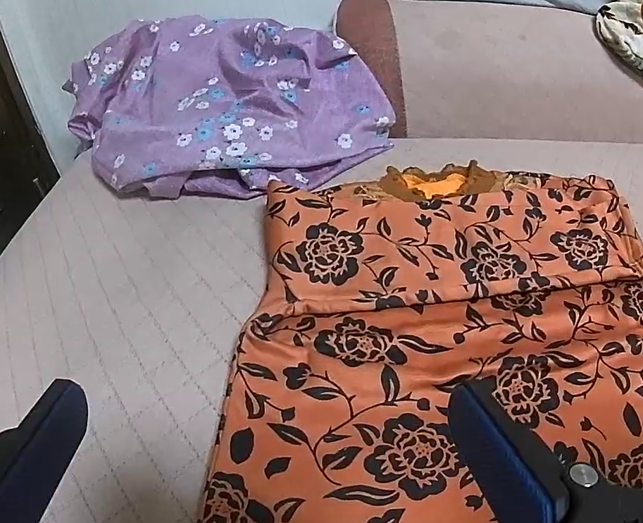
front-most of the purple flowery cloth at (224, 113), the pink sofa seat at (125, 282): pink sofa seat
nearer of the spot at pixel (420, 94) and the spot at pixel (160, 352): spot at pixel (160, 352)
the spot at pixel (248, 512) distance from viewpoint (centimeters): 25.8
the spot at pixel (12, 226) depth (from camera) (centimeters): 91.2
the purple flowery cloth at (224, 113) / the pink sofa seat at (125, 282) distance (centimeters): 28.4
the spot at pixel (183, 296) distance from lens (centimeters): 44.6
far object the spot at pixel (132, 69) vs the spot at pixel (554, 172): spot at pixel (132, 69)
